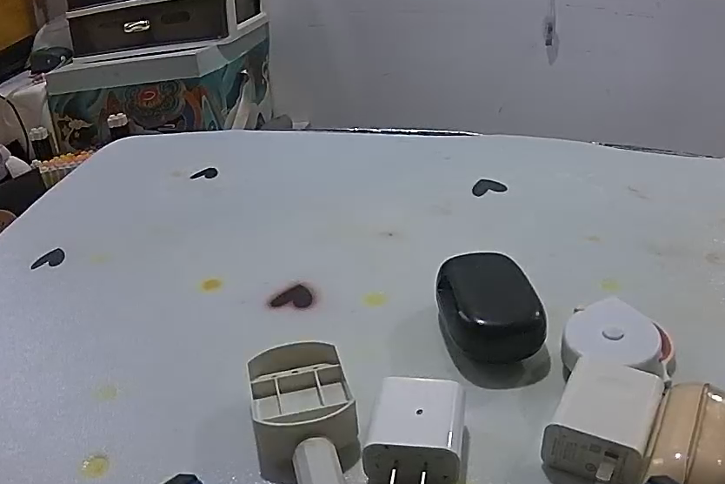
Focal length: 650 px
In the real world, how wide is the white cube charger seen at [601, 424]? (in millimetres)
43 millimetres
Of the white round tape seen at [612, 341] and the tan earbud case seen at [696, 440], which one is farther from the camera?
the white round tape
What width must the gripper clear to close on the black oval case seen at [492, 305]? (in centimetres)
5.3 centimetres
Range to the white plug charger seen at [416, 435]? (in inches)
10.6 inches
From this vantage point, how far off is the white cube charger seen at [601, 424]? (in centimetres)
26.8 centimetres
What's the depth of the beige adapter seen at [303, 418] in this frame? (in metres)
0.285 metres
